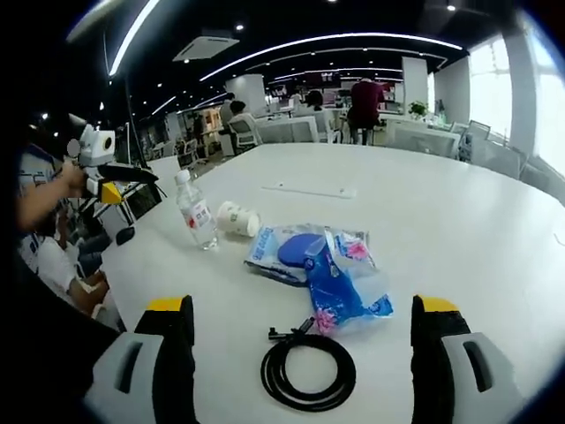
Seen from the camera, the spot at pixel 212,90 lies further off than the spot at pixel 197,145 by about 70.8 centimetres.
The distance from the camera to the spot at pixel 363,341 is 20.0 centimetres.
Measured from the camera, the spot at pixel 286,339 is 20.6 centimetres away.
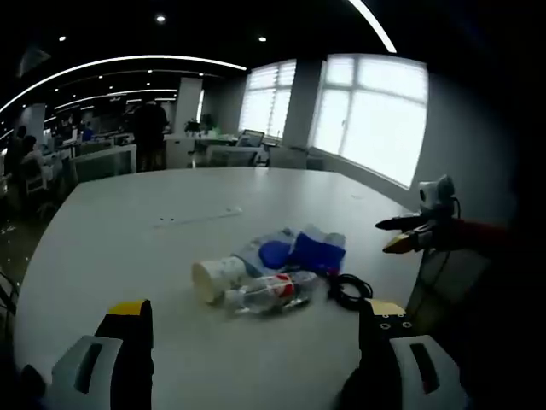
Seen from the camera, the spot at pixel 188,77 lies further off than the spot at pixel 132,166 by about 285.6 centimetres.
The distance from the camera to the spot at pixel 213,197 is 63.1 centimetres.
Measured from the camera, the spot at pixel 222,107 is 475.8 centimetres away.
